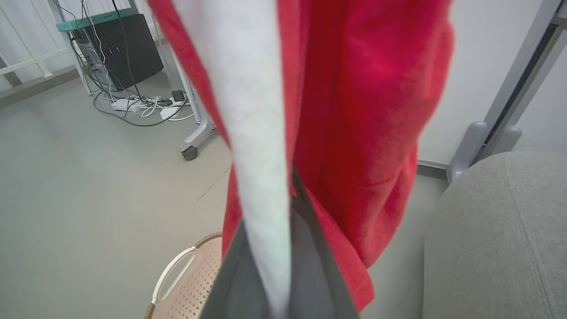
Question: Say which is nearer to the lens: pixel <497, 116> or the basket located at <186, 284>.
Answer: The basket located at <186, 284>

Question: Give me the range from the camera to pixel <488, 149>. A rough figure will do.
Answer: 57cm

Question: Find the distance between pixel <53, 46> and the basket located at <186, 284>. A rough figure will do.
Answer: 276cm

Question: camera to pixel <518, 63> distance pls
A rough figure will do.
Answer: 44cm

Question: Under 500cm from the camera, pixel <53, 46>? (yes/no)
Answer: Yes

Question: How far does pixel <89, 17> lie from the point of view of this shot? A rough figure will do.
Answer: 122cm

